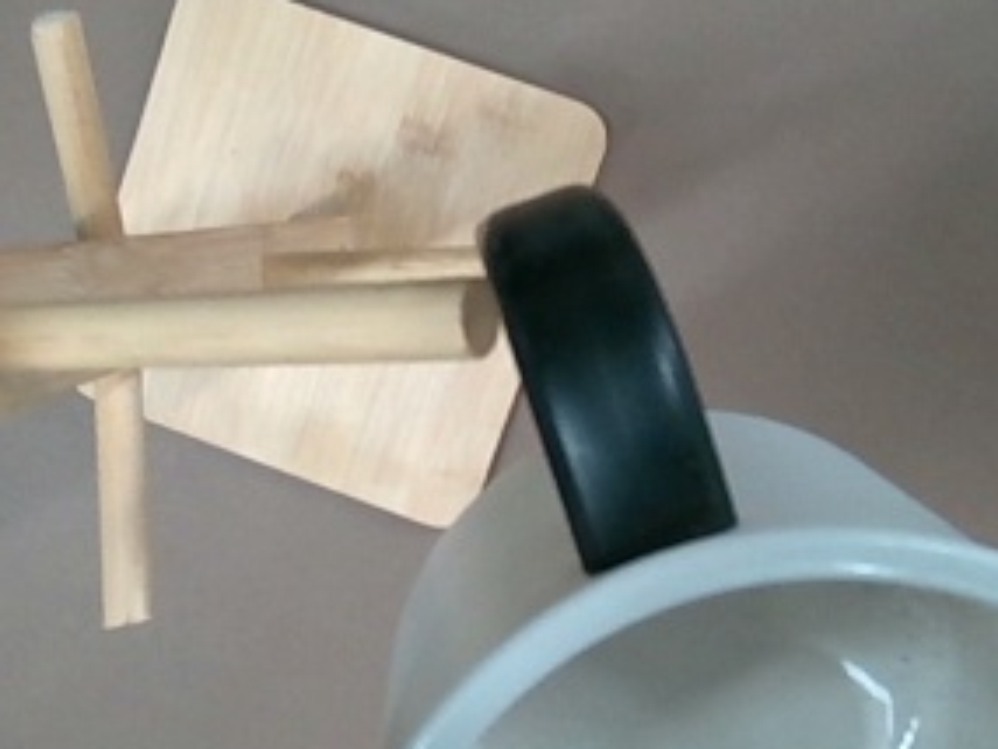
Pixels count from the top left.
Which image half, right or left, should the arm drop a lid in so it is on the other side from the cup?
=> Left.
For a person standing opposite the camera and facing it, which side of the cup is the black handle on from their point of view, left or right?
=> Right.
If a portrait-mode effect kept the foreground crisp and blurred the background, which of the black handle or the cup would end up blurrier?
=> The cup.
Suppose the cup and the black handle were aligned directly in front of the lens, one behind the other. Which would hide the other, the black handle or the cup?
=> The black handle.
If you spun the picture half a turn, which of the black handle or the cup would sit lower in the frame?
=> The black handle.
